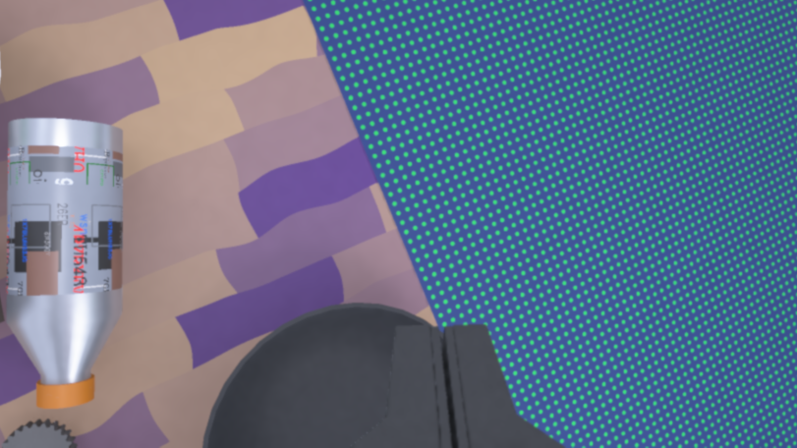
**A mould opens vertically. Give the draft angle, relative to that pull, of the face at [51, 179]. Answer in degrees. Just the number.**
88

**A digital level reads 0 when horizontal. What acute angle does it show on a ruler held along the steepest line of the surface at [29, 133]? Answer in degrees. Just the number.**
25

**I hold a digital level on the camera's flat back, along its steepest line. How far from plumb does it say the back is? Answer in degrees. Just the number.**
73

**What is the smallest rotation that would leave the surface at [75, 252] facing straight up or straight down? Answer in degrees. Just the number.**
21

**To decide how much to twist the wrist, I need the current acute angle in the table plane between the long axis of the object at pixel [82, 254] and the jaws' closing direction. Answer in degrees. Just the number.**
90

